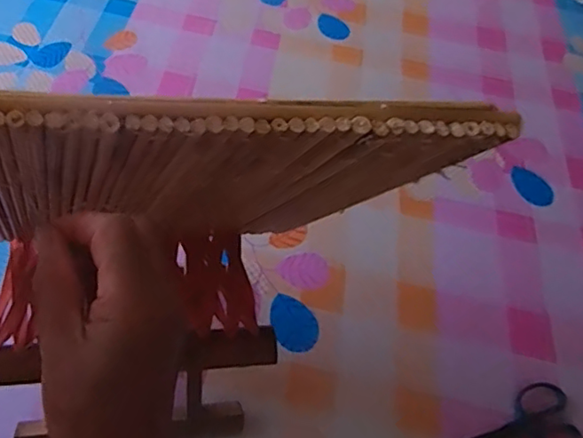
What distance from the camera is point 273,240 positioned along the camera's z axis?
92.9 centimetres

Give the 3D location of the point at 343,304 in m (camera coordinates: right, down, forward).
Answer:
(0.075, 0.129, 0.916)

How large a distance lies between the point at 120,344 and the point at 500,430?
713 millimetres

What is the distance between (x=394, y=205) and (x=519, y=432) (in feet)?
1.24

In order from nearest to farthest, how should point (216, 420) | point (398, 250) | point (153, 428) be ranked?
point (153, 428), point (216, 420), point (398, 250)

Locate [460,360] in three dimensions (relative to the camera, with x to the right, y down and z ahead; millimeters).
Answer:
(226, 191, 847)

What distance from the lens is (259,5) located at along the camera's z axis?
4.092ft

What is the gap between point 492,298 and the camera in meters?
0.90

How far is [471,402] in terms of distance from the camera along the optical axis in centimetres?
82.6

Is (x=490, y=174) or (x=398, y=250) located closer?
(x=398, y=250)

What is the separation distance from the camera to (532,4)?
4.523 feet

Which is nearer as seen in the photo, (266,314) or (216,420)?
(216,420)

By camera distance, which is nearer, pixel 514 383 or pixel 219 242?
pixel 219 242

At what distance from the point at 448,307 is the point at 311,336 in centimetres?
20.8

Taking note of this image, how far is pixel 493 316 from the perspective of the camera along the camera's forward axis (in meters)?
0.88

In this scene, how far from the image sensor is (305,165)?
380mm

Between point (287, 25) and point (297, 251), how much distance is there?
21.48 inches

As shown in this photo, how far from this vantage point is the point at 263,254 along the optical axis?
91.5 centimetres

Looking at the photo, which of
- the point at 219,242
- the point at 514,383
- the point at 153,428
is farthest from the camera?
the point at 514,383

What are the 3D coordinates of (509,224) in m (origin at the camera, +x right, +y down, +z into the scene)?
(0.352, 0.006, 1.013)

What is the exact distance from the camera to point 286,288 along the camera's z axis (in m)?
0.89

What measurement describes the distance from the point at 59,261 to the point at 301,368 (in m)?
0.61

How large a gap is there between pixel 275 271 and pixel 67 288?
66.3 centimetres
